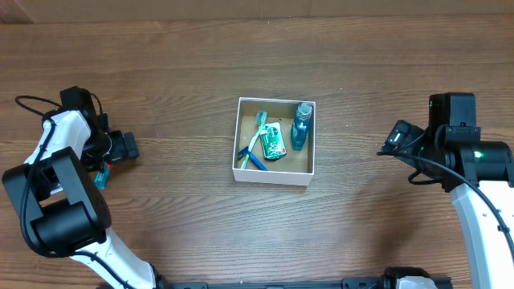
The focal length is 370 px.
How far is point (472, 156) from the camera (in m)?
0.47
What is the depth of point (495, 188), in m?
0.45
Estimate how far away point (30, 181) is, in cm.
50.6
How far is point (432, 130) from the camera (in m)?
0.56
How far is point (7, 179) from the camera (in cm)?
47.3
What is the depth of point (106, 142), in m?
0.79
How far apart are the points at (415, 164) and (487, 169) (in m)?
0.19
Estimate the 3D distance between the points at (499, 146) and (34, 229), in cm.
61.7
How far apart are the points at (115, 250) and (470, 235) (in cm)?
50.3
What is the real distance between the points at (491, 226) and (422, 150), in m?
0.19
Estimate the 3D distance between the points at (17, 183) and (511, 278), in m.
0.61
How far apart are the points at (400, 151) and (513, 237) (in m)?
0.25
